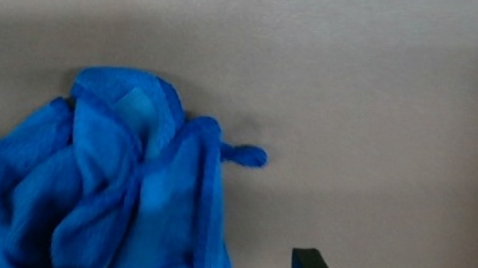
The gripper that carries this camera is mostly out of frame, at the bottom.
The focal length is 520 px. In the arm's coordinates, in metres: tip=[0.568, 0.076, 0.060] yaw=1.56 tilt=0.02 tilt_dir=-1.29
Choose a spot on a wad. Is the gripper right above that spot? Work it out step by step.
Wad: at (77, 245)
Where the gripper would land: (141, 243)
Offset right in the picture ≈ -0.022 m
Offset up in the picture ≈ 0.000 m
Picture right, in the arm's axes = (cos(yaw), sin(yaw)) = (cos(1.56), sin(1.56)) = (0.011, 1.000)
Picture up, in the arm's axes = (-sin(yaw), cos(yaw)) = (-1.000, 0.011)
Move = offset right · picture right + offset up · picture up = -0.022 · (0.011, 1.000) + 0.000 · (-1.000, 0.011) = (0.000, -0.022) m
Goal = tip + move = (0.568, 0.076) + (0.000, -0.022) = (0.568, 0.054) m
Distance to move = √(0.000² + (-0.022)²) = 0.022 m
Lined up (within 0.02 m)? 0.022 ≥ 0.02, so no
